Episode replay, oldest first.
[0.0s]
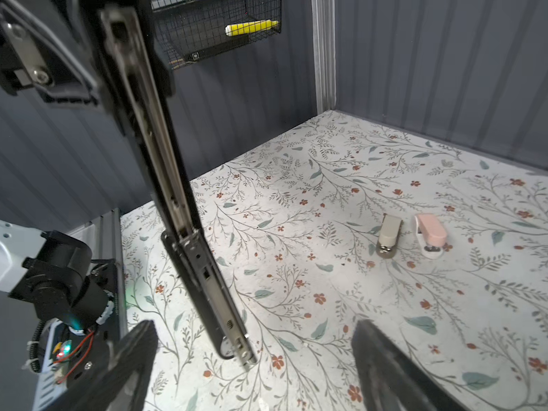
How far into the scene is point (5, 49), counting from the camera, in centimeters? 11.9
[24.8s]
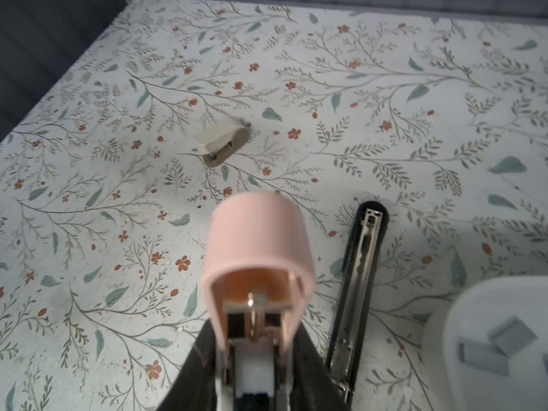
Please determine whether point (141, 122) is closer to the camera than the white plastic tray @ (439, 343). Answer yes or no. No.
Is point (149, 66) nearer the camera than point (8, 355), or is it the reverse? point (8, 355)
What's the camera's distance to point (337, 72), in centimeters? 33.0
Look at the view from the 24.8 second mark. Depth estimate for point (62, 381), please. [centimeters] 22.4
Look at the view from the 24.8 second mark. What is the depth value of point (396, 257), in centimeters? 23.1
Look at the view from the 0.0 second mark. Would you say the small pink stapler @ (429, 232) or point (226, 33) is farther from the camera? point (226, 33)
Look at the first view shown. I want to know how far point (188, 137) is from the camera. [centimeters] 62.7
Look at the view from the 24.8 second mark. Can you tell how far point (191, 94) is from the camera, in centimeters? 35.6
